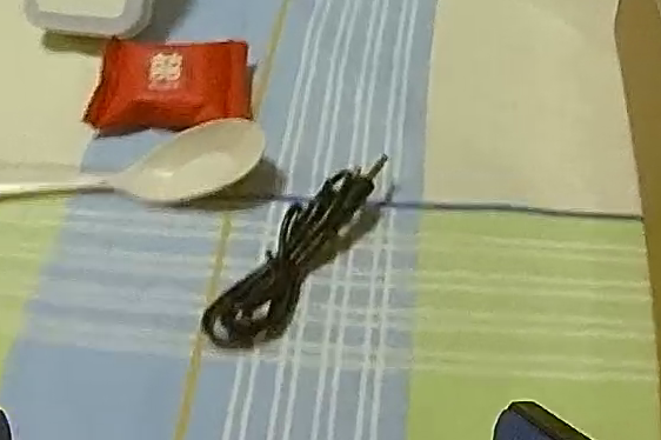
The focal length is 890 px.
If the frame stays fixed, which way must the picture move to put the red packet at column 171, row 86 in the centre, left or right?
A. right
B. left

A

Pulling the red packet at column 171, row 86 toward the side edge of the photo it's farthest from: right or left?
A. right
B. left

A

